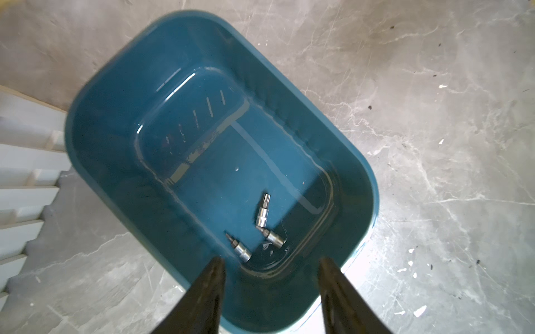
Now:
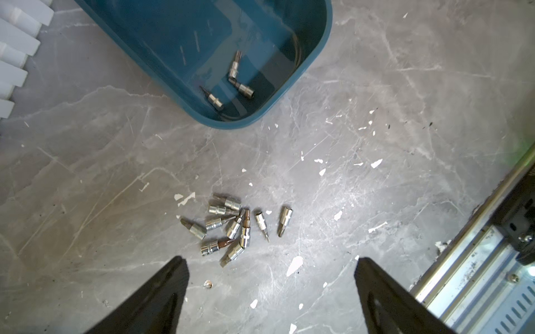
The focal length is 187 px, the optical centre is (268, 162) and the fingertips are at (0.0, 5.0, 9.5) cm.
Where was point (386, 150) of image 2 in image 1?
[430, 295]
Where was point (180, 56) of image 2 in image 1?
[203, 192]
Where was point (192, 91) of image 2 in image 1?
[215, 240]
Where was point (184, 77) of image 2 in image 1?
[206, 220]
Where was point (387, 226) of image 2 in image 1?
out of view
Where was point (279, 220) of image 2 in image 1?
out of view
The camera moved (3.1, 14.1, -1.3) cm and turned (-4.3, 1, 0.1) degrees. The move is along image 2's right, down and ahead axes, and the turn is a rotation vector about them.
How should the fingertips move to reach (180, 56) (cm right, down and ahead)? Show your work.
In image 1: (203, 192)
Lens distortion: small
Corrected for the turn = (203, 192) rotated by (4.3, -1, -0.1) degrees = (200, 178)
Parallax in y = 178 - 56 = 122 px
Pixels from centre = 178 - 162 = 16 px
Depth = (focal length * move down - pixels from centre * move ahead) / parallax = (187 * 14.1 - 16 * (-1.3)) / 122 = (2636.7 - (-20.8)) / 122 = 2657.5 / 122 = 21.8 cm
Right of the camera ~ -10.3 cm
Down from the camera ~ -11.5 cm
Offset = (right, down, depth) - fingertips = (-10.3, -11.5, 21.8) - (0.0, 5.0, 9.5) = (-10.3, -16.5, 12.3) cm
Is that point where the fingertips would close? no
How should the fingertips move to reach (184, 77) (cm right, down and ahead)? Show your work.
In image 1: (206, 220)
Lens distortion: small
Corrected for the turn = (206, 220) rotated by (4.3, -1, -0.1) degrees = (204, 205)
Parallax in y = 205 - 77 = 128 px
Pixels from centre = 205 - 162 = 43 px
Depth = (focal length * move down - pixels from centre * move ahead) / parallax = (187 * 14.1 - 43 * (-1.3)) / 128 = (2636.7 - (-55.9)) / 128 = 2692.6 / 128 = 21.0 cm
Right of the camera ~ -9.6 cm
Down from the camera ~ -9.0 cm
Offset = (right, down, depth) - fingertips = (-9.6, -9.0, 21.0) - (0.0, 5.0, 9.5) = (-9.6, -14.0, 11.5) cm
Is that point where the fingertips would close? no
